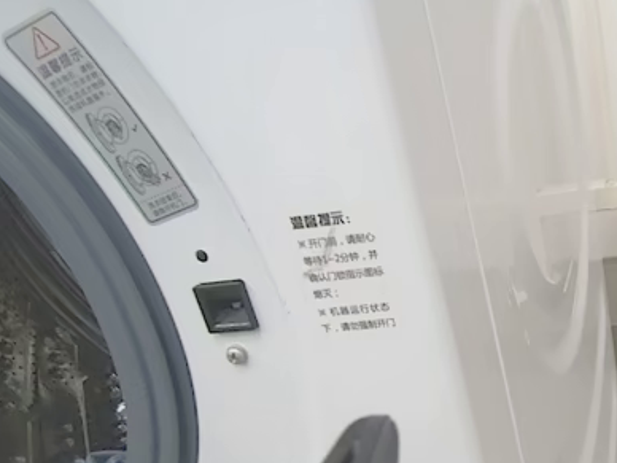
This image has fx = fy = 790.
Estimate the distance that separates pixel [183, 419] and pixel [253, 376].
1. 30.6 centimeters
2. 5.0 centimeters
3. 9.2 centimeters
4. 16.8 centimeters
2
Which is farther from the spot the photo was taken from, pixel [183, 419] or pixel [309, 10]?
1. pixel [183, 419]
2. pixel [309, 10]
1
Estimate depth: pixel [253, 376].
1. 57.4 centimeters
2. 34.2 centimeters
2
